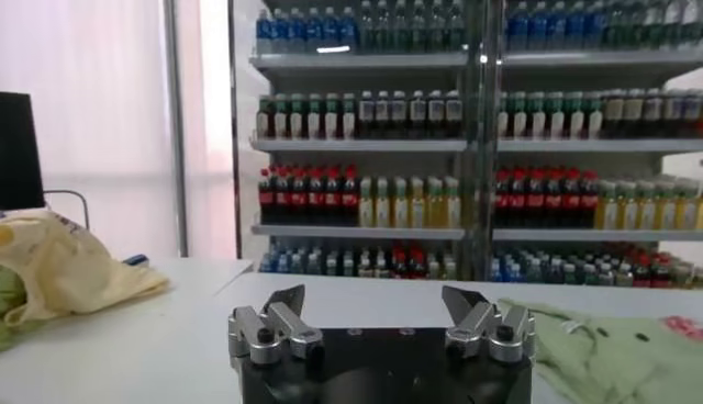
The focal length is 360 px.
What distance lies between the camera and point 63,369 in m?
0.422

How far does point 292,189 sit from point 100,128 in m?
1.513

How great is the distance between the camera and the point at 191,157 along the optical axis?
2.225m

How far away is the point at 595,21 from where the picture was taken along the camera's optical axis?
1421 mm

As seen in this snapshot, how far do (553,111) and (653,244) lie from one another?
2.976 ft

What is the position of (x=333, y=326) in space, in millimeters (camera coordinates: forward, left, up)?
(535, 30, -182)

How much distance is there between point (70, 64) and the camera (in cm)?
214.1

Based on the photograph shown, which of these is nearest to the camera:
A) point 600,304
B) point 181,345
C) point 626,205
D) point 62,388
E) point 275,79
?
point 62,388

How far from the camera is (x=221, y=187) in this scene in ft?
7.357

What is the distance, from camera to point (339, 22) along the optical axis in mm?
1512

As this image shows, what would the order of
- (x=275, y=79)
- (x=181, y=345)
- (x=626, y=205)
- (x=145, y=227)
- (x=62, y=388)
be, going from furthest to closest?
(x=145, y=227) > (x=275, y=79) > (x=626, y=205) > (x=181, y=345) > (x=62, y=388)

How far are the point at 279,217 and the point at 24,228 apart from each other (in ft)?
3.487

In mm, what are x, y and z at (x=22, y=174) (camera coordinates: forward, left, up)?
(1019, 945, 85)

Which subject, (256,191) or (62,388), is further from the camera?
(256,191)

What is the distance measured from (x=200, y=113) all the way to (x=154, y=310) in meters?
1.870

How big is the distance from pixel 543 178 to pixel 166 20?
2.188 m

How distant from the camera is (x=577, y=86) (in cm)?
163.5

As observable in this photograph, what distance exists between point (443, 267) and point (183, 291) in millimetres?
1155

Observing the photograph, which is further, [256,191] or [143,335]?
[256,191]

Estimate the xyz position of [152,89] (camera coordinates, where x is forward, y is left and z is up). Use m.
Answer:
(2.142, 1.206, 0.685)

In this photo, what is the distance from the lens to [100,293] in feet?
1.888

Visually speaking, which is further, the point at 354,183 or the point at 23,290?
the point at 354,183

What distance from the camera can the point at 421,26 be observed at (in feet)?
4.930
